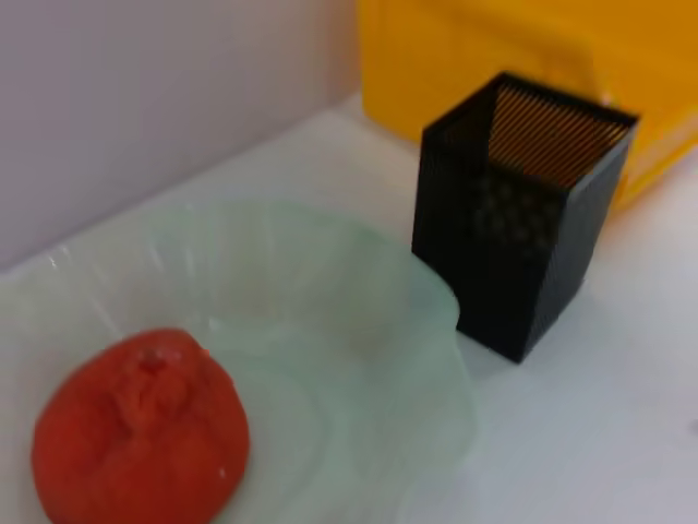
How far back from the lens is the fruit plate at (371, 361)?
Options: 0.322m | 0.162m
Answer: 0.322m
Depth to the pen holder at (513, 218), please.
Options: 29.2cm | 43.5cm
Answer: 29.2cm
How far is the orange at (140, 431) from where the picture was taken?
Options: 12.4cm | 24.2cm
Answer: 24.2cm
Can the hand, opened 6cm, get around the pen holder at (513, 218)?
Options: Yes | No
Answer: No
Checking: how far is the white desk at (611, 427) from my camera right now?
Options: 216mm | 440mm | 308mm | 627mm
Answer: 308mm
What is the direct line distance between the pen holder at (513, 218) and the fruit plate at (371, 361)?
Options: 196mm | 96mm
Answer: 96mm
